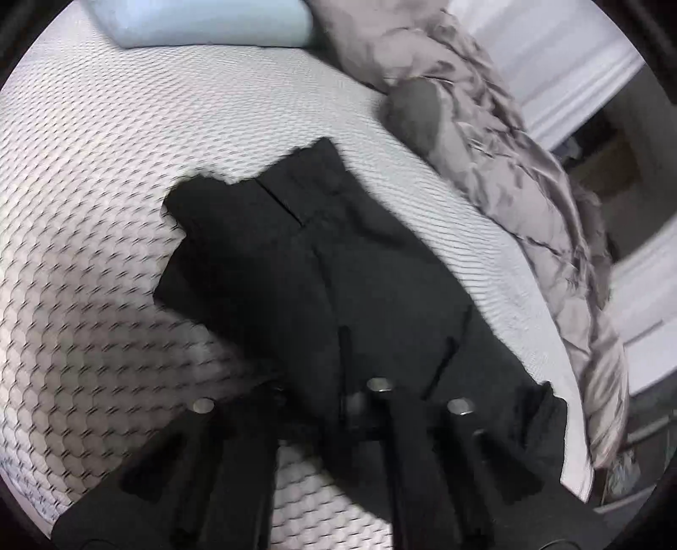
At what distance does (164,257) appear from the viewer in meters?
0.116

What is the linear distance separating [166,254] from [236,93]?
20.9cm

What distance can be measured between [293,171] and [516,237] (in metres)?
0.591

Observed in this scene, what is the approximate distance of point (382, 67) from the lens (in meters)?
0.408

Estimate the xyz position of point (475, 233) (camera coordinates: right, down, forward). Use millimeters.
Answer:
(241, -63, 390)

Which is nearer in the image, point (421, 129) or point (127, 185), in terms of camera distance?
point (127, 185)

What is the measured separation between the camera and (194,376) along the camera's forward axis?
0.099 metres

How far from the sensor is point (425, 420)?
67mm

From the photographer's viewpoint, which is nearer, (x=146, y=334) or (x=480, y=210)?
(x=146, y=334)

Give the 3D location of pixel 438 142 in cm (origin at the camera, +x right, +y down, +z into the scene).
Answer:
(18.5, -22.5, 38.9)

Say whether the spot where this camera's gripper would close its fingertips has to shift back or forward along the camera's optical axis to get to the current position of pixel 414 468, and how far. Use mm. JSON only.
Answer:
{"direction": "back", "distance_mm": 84}

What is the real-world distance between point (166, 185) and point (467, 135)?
0.545 meters

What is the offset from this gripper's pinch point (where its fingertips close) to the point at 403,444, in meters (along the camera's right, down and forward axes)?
(0.019, 0.012, -0.074)

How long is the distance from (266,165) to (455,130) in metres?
0.415

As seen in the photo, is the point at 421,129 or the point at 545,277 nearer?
the point at 421,129

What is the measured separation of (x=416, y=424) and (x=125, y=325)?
0.406ft

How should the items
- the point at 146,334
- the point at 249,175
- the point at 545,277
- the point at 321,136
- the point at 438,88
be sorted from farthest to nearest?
the point at 545,277 → the point at 438,88 → the point at 321,136 → the point at 249,175 → the point at 146,334

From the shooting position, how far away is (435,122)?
0.381 m

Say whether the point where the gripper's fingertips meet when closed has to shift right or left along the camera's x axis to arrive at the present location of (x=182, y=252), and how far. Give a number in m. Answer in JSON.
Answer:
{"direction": "left", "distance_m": 0.080}

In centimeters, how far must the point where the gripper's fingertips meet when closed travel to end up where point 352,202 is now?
12.0

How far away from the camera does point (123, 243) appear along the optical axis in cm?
10.4

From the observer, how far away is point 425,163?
41.1 centimetres

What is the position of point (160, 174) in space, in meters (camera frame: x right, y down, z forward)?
(-0.111, -0.063, 0.133)

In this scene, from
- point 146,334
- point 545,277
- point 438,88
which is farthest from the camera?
point 545,277

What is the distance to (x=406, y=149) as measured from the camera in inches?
15.51

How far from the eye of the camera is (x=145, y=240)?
0.113 m

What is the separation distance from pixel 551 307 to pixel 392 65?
72.5 centimetres
